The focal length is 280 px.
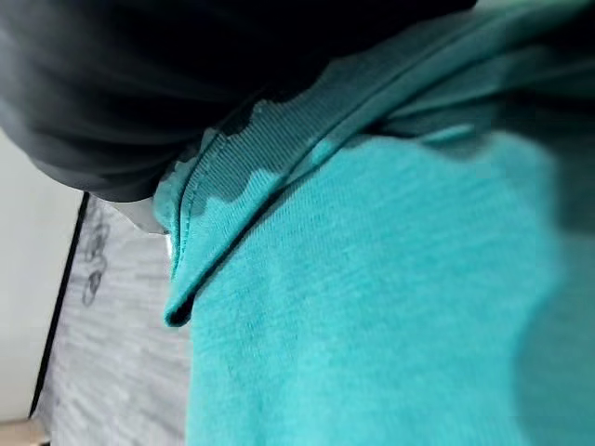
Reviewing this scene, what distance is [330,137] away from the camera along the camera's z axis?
0.065m

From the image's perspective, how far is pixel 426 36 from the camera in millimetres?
55

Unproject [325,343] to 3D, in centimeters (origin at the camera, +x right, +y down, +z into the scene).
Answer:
(0.8, 2.5, 6.4)

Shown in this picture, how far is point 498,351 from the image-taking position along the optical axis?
0.048 m

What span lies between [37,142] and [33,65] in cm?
2.3

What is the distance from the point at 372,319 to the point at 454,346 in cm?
1.5

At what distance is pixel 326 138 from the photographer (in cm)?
6.6

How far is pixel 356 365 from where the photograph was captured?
0.194ft

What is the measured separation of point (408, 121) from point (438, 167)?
0.013 meters

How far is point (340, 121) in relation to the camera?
2.53 inches

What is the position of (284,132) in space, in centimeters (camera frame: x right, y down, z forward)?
(-0.1, -2.5, 6.8)

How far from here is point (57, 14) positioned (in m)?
0.041

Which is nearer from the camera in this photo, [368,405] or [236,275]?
[368,405]

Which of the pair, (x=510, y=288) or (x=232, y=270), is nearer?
(x=510, y=288)

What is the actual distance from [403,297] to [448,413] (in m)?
0.021

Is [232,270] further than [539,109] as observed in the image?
Yes

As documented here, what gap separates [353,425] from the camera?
57 millimetres

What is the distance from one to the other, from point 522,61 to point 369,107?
2.7cm

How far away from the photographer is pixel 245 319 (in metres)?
0.076

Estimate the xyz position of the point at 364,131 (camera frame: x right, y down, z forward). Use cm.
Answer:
(1.7, -2.4, 6.6)

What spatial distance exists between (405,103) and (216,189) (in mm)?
52
